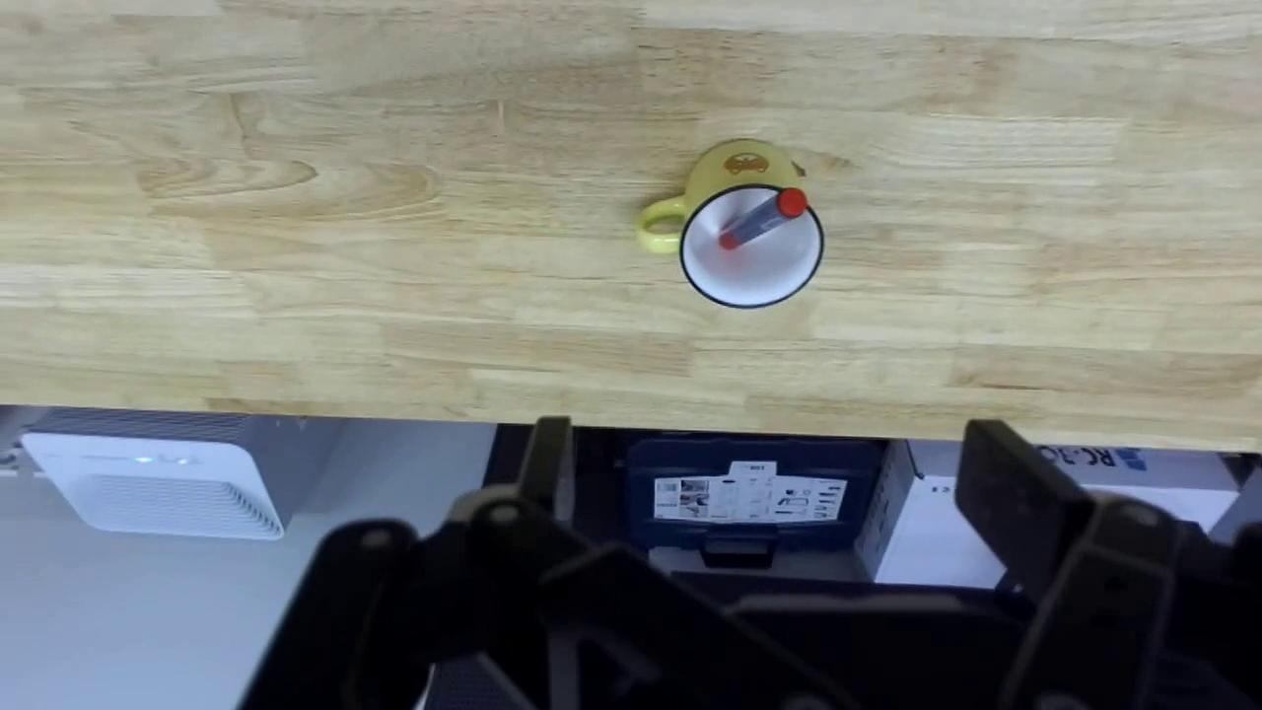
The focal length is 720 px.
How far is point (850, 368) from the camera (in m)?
0.670
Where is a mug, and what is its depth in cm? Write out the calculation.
Pixel: (746, 277)
Endpoints: (689, 173), (798, 290)
Size in pixels = sqrt((798 - 689)^2 + (290 - 173)^2) = 160 px
Actual size ≈ 11.5 cm
Distance from the camera = focal length * actual size / size in pixels = 720 * 11.5 / 160 = 51.8 cm
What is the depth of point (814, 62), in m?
0.495
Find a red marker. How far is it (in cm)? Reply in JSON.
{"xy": [782, 208], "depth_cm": 44.3}
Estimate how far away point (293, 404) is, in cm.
73.8
